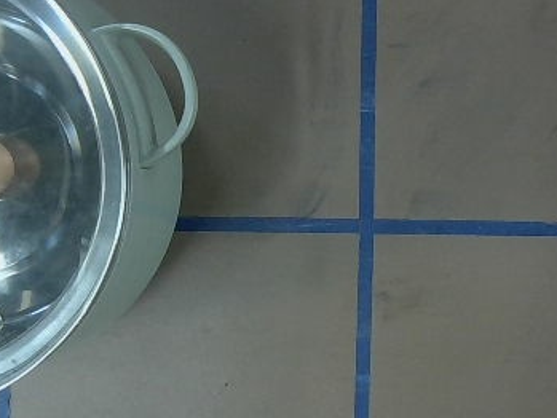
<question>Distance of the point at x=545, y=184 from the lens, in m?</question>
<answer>Approximately 0.477m.</answer>
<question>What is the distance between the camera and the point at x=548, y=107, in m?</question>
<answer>Approximately 0.473m.</answer>
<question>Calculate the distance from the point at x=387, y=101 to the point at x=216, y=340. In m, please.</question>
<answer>Approximately 0.197m.</answer>
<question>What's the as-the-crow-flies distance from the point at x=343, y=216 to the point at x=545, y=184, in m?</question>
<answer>Approximately 0.135m.</answer>
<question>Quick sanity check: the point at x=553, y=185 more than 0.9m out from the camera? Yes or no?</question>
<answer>No.</answer>
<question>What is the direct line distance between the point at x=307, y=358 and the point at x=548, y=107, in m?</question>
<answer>Approximately 0.231m.</answer>
